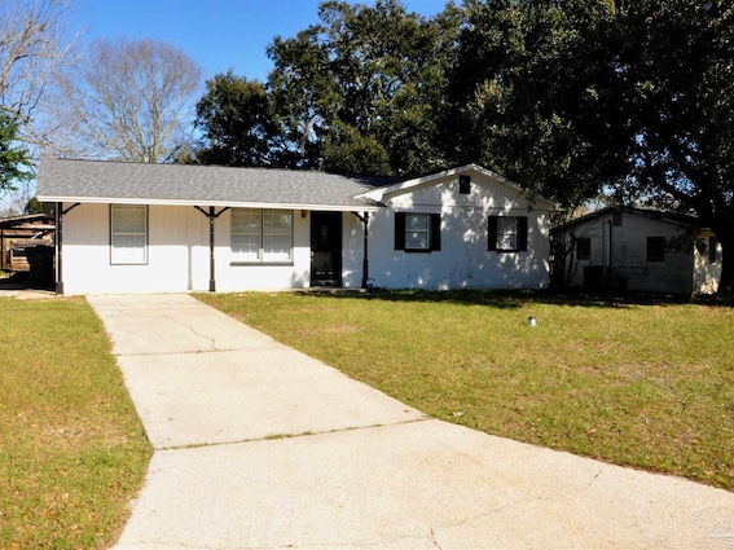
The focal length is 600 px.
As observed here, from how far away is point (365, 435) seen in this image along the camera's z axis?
4779 millimetres

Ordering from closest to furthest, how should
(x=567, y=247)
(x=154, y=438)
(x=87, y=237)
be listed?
(x=154, y=438)
(x=87, y=237)
(x=567, y=247)

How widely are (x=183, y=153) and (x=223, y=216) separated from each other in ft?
68.4

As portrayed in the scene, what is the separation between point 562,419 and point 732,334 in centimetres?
700

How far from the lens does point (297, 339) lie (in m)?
9.12

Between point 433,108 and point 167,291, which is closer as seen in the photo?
point 167,291

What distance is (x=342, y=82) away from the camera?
3310 centimetres

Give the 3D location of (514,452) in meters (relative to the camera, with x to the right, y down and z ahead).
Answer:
(1.09, 1.31, 4.44)

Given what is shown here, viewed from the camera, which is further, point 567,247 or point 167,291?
point 567,247

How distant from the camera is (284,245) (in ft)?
56.3

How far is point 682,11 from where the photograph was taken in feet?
40.1

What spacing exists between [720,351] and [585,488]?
619cm

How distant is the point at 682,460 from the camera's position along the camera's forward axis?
4350mm

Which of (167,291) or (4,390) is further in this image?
(167,291)

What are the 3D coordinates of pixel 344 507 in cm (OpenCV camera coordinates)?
(-13, 135, 347)

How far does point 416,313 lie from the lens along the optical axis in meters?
12.3

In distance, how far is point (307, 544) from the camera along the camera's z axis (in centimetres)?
305

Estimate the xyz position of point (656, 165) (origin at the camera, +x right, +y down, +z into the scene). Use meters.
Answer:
(7.56, -2.87, 15.82)

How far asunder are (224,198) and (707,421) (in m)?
12.8

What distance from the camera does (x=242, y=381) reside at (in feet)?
21.3

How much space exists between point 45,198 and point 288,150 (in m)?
21.3

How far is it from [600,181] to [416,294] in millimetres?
5598

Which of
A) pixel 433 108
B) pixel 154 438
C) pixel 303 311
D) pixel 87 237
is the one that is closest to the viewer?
pixel 154 438
